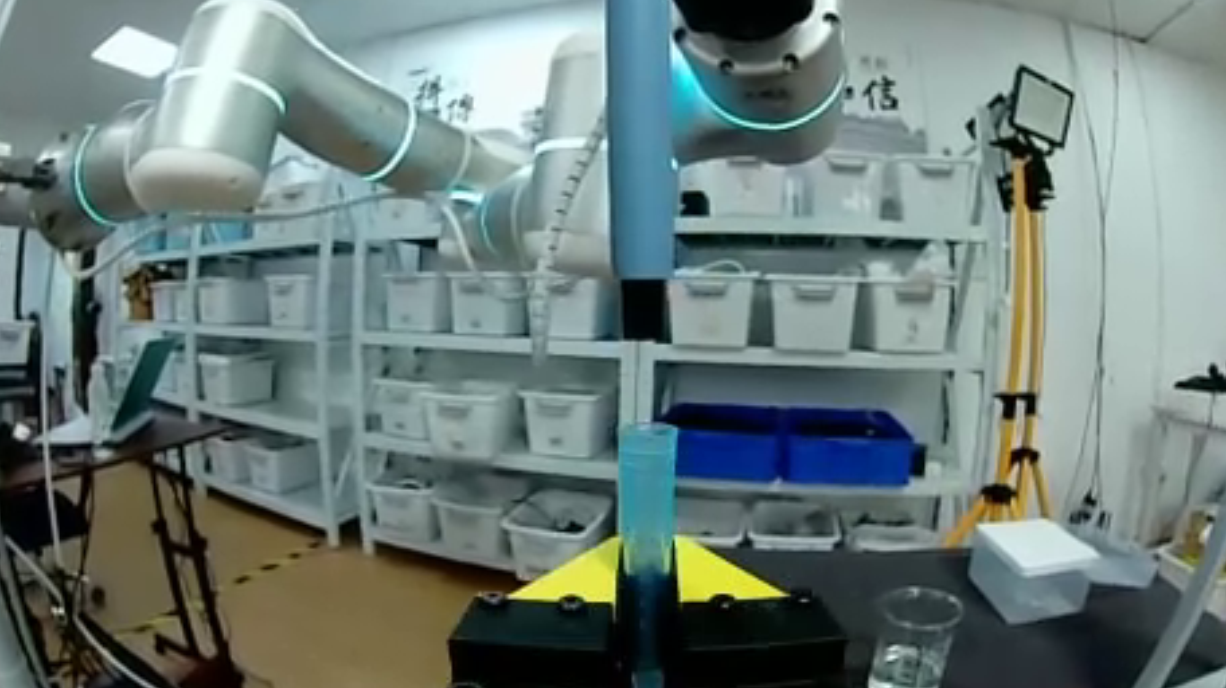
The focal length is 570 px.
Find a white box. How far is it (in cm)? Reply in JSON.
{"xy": [571, 423], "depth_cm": 194.3}
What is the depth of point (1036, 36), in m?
1.990
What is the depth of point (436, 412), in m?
1.892
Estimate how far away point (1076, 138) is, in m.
1.965
